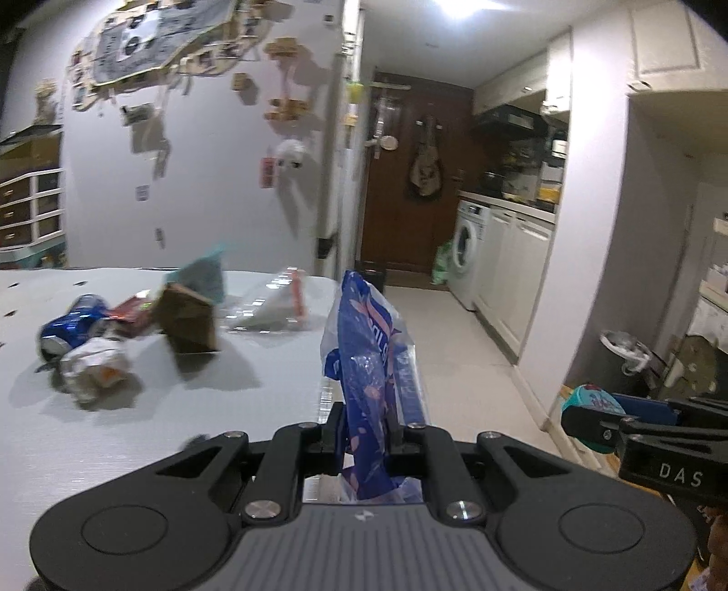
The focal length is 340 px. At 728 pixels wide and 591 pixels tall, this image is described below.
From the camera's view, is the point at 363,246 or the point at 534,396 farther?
the point at 363,246

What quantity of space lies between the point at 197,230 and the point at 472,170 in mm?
2747

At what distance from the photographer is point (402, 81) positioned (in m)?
2.524

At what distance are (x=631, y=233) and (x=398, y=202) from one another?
233.5 centimetres

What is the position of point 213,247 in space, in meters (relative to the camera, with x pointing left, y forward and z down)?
(0.530, 1.096, -0.300)

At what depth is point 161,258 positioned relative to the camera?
110.4 cm

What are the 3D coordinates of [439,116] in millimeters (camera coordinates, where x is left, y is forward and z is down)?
(-722, 2681, -2032)

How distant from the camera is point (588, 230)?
1.139m

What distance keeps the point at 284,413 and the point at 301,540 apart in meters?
0.241

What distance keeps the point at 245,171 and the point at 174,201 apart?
0.294m

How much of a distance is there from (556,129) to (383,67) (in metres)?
1.579

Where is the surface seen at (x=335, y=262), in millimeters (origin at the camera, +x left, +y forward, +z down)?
(150, 1789, -372)

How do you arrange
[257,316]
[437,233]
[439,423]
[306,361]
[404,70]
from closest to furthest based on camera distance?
[306,361], [257,316], [439,423], [404,70], [437,233]

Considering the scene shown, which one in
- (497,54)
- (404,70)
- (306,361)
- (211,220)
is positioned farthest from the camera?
(404,70)

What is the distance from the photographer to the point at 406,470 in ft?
0.317

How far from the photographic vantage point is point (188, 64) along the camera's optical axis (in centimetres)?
78.1

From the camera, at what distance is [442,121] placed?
270.5 centimetres

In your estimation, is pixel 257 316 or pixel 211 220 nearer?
pixel 257 316

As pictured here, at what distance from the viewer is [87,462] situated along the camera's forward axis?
0.609 ft

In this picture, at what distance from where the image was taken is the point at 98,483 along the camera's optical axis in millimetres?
173

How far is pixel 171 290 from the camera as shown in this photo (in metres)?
0.279

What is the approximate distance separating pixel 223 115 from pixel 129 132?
0.405 meters

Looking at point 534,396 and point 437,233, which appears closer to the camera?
point 534,396
